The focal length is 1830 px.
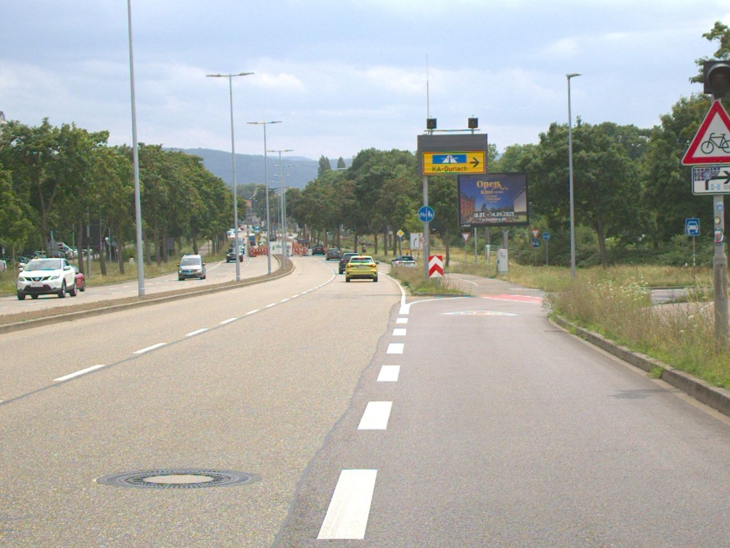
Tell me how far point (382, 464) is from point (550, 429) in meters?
3.05

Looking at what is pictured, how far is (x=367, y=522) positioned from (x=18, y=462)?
3.74 metres

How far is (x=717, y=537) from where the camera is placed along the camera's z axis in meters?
9.97

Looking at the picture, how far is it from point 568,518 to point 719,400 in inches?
329

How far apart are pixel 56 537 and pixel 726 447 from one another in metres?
6.53

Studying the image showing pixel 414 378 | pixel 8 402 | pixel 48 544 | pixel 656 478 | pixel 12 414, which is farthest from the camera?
pixel 414 378

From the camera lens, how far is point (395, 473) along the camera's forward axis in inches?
490

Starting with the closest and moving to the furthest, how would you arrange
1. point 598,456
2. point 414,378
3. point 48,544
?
1. point 48,544
2. point 598,456
3. point 414,378

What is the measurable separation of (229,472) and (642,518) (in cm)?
327

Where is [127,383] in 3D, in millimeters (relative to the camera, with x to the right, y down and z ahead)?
(-2735, 1249, 21147)

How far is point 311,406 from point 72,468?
5.51m

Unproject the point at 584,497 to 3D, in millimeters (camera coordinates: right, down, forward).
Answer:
(1352, 1365, 11291)

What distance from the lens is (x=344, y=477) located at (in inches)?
486

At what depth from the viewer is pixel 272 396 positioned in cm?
1947

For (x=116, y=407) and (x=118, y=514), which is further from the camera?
(x=116, y=407)

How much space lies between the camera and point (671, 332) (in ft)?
79.5

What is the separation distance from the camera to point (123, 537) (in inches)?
382

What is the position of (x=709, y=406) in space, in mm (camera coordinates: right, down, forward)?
(3452, 1323, 18424)

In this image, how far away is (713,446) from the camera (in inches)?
573

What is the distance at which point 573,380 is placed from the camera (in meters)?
21.9

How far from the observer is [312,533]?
991 centimetres

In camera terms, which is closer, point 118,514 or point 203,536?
point 203,536
